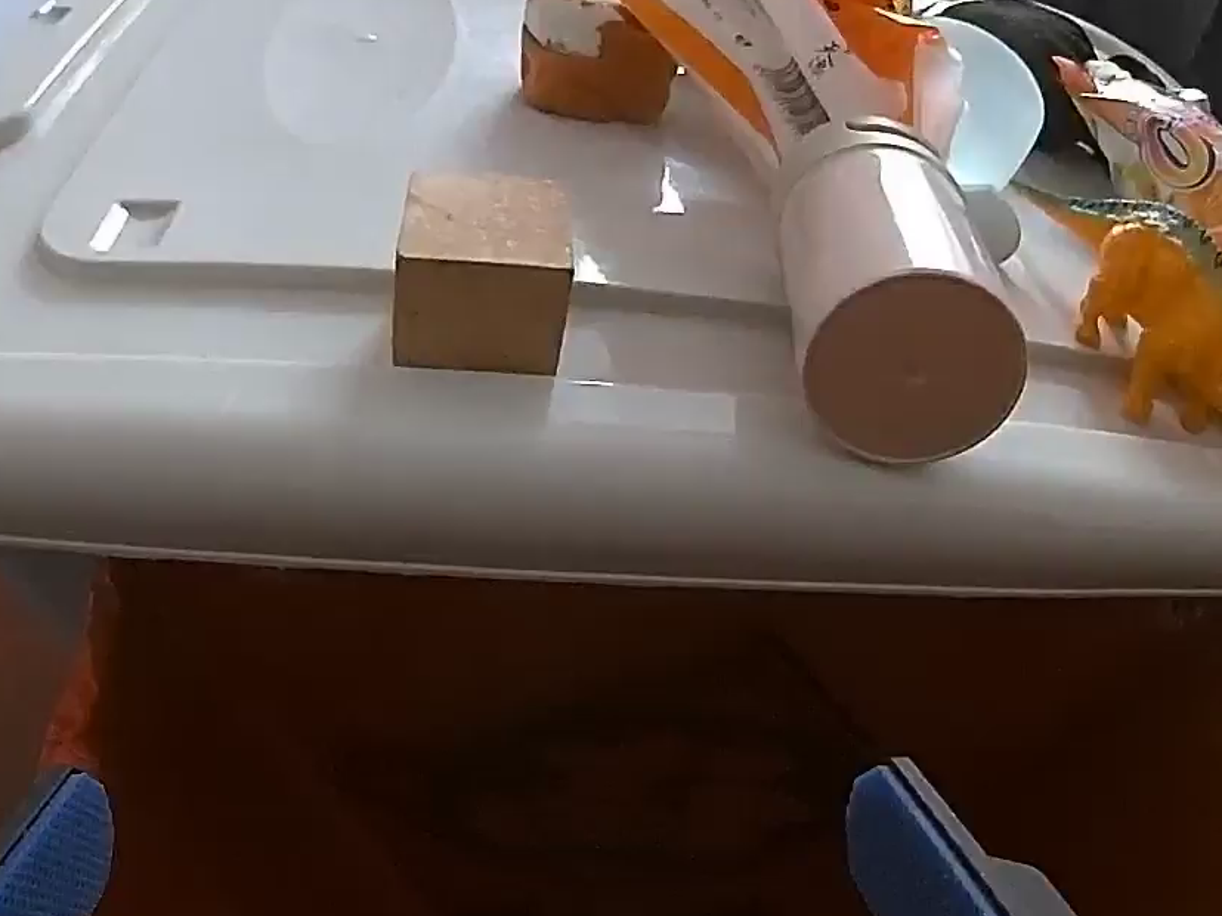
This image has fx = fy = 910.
Keeping the wooden block located at (480,272) where it is, which way must the white cylinder bottle be moved to reach it, right or left?
1: right
2: left
Answer: 2
Would you say the wooden block located at (480,272) is wider than 0.02m?
1: Yes
2: No
Answer: 1
